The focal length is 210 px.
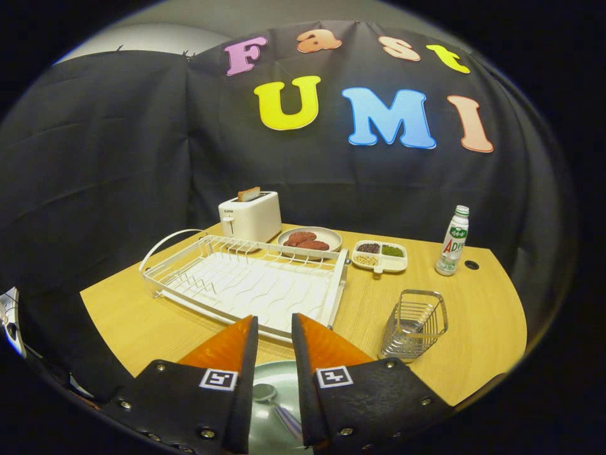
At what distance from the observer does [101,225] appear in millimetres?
526

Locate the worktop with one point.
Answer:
(472, 316)

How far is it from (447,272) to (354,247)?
275 millimetres

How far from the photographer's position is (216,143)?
77.9 centimetres

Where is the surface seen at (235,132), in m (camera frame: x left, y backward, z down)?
(0.268, -0.744, -0.460)

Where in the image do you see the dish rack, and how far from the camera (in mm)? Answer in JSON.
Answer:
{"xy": [245, 285], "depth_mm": 407}

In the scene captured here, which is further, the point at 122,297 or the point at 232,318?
the point at 122,297

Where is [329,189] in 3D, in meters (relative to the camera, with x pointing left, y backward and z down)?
(-0.100, -0.757, -0.160)

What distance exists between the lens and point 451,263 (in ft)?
1.31

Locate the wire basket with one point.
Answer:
(413,323)

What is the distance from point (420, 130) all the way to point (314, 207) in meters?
0.54

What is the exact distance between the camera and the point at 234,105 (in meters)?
0.69

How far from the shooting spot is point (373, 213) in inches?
29.26

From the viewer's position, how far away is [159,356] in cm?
20.2

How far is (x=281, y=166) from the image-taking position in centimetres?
76.7

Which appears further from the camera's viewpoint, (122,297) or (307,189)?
(307,189)

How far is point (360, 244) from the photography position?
59.2 cm

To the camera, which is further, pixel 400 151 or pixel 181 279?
pixel 400 151

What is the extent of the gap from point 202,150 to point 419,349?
105.0cm

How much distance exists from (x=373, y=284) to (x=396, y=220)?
0.41 metres

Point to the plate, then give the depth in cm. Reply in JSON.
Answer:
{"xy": [270, 379], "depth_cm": 18.7}
